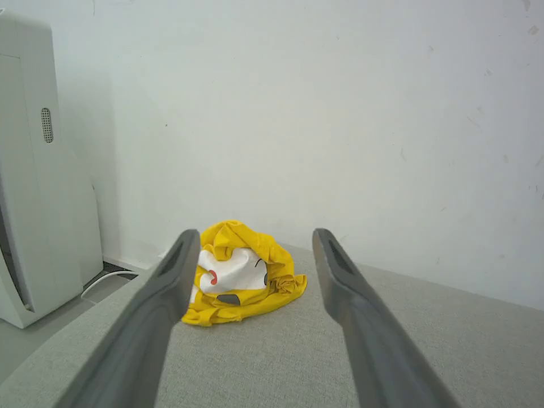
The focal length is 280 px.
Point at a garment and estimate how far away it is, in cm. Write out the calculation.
Location: (248, 282)
Edges: (240, 320), (259, 233)
Size in the image = √((259 - 240)² + (320 - 233)²) = 89 px
True size ≈ 11.1 cm
Distance = focal length × true size / size in the image = 280 × 11.1 / 89 = 34.9 cm
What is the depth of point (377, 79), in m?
0.602
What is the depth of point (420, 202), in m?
0.632
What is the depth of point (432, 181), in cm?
61.4
